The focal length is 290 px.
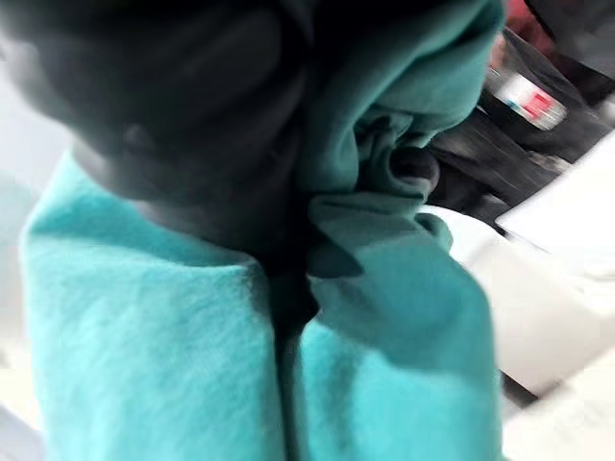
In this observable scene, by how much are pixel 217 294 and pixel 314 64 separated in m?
0.052

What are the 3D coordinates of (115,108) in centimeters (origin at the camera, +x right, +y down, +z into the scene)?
(-3.0, -2.2, 4.7)

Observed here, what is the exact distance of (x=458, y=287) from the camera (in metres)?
0.065

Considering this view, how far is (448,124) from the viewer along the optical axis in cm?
7.7

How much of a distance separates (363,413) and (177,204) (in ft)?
0.195

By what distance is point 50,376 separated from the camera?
64mm

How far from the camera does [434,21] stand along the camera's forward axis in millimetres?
55

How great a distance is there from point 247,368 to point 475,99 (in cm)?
8.3

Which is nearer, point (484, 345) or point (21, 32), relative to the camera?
point (21, 32)

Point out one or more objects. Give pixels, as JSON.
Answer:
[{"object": "teal cloth", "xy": [384, 318]}]

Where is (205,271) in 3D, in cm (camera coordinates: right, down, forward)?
(-2.1, 0.7, 6.4)

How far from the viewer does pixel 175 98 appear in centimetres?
4.8

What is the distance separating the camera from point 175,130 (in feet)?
0.169

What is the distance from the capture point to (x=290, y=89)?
57 millimetres

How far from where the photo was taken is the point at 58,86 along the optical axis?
0.146ft

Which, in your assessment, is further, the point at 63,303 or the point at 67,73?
the point at 63,303
